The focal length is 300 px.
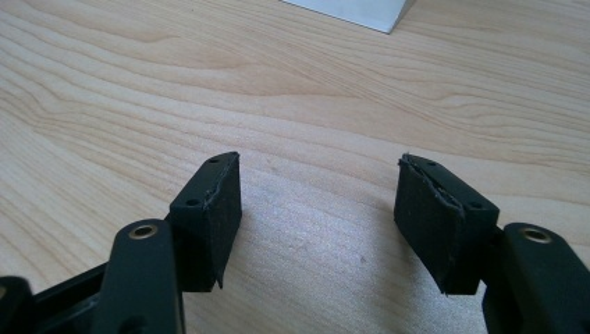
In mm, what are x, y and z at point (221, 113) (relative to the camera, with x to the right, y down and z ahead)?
(-32, -24, 135)

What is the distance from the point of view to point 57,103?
0.138 meters

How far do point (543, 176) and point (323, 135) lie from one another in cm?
8.8

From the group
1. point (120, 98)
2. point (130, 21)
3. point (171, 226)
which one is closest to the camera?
point (171, 226)

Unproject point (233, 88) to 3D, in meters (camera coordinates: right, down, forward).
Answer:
(-0.029, -0.038, 0.145)

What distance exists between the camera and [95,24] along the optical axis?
176 mm

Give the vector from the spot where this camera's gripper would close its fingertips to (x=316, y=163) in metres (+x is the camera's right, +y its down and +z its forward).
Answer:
(0.000, -0.008, 0.008)

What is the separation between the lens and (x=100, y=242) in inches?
3.94

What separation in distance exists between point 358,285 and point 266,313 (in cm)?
2.9

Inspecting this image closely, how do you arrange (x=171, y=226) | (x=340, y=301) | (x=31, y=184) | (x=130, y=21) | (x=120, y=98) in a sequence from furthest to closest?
(x=130, y=21)
(x=120, y=98)
(x=31, y=184)
(x=340, y=301)
(x=171, y=226)

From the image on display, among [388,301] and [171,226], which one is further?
[388,301]

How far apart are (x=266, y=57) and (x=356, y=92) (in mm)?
52

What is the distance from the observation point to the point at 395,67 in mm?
156

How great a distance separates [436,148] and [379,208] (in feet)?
0.131

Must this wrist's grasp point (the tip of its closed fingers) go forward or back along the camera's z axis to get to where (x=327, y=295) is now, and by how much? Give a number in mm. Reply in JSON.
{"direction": "back", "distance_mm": 21}

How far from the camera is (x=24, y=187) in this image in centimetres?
11.2

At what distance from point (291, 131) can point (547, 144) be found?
4.29 inches

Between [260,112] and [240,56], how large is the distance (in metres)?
0.043

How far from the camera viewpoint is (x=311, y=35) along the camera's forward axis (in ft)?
0.564

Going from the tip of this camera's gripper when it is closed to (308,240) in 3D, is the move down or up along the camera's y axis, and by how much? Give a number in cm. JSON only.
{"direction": "down", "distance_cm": 1.8}

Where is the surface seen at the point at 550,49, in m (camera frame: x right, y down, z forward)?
(0.143, -0.065, 0.167)

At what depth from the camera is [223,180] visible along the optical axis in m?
0.076

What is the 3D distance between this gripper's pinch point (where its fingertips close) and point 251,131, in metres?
0.039

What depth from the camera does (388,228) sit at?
0.105m

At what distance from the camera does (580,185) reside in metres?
0.115

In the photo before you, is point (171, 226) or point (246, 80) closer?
point (171, 226)

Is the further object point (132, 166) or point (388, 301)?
point (132, 166)
